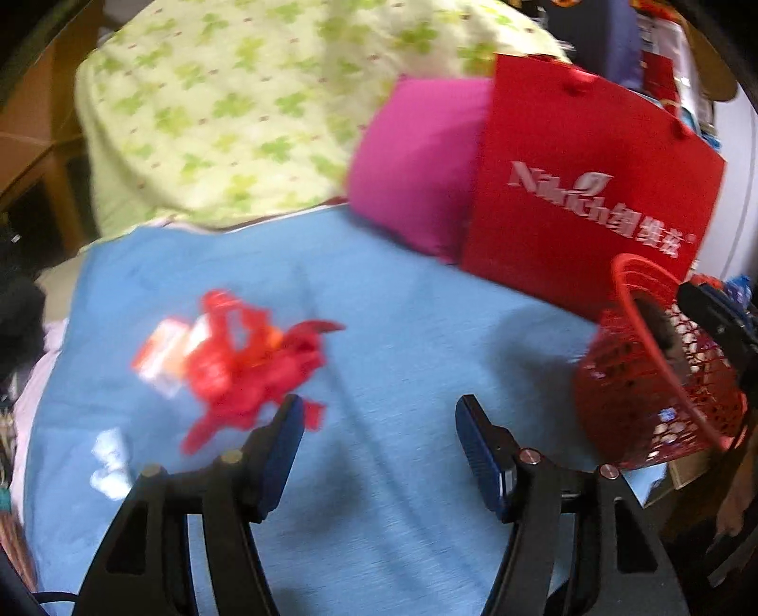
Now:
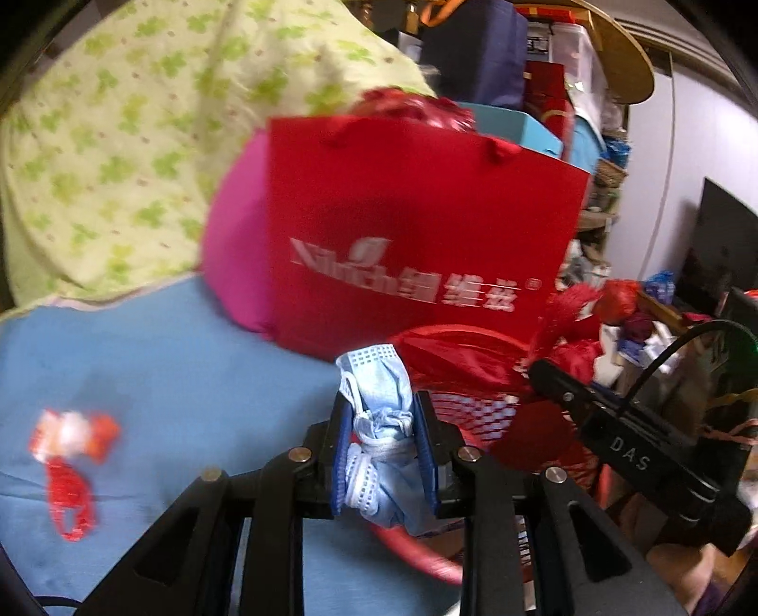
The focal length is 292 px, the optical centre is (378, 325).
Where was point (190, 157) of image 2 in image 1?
[318, 98]
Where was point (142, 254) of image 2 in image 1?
[267, 185]
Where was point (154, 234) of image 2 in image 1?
[279, 167]
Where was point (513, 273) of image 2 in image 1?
[681, 226]
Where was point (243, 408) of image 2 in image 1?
[443, 322]
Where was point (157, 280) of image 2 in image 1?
[285, 210]
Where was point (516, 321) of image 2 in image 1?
[676, 267]
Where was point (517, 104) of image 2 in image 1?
[637, 89]
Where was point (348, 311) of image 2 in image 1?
[558, 236]
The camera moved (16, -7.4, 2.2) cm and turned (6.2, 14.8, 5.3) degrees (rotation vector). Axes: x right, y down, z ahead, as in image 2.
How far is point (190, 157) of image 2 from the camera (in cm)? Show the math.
Match in image 1: (318, 98)
Lens distortion: too large to triangulate
Estimated depth ≈ 64.7 cm
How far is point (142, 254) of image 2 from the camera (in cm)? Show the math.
Match in image 1: (267, 185)
Lens distortion: too large to triangulate
Estimated depth ≈ 60.1 cm
